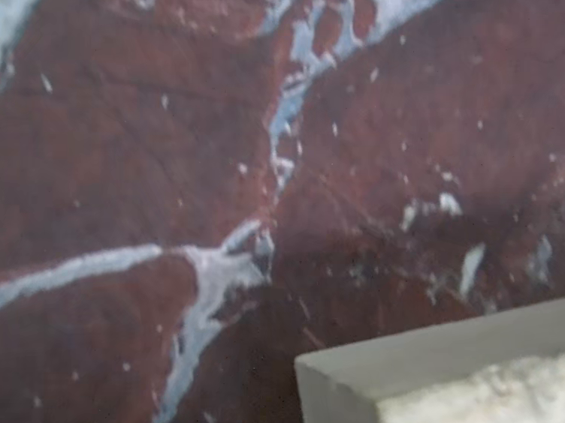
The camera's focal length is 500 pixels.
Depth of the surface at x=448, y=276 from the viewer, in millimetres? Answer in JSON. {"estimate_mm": 115}
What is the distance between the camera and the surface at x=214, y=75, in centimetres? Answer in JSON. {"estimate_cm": 10.7}
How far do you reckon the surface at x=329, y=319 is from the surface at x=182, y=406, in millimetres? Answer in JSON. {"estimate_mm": 34}
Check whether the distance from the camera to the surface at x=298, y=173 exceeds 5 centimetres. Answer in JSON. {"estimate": true}
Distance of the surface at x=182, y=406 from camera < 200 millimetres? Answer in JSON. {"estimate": true}
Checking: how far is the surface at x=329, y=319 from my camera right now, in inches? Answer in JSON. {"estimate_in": 4.2}
